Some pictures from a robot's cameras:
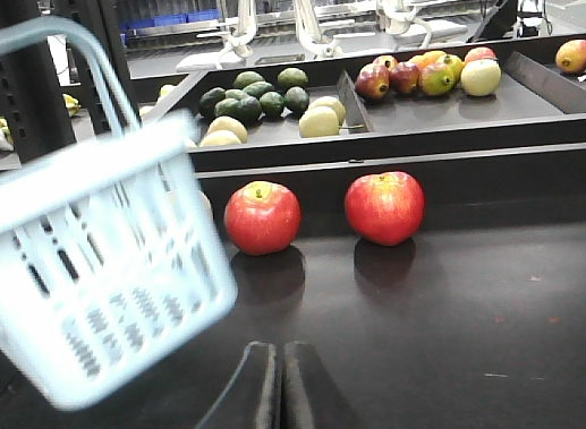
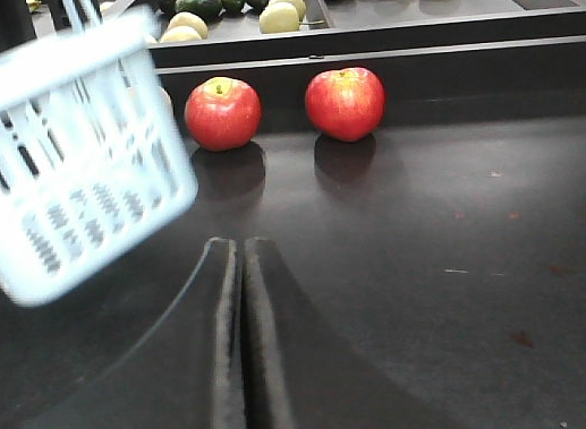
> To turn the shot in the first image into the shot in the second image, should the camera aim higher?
No.
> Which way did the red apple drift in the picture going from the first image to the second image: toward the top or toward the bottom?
Toward the top.
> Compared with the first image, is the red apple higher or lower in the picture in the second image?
Higher.
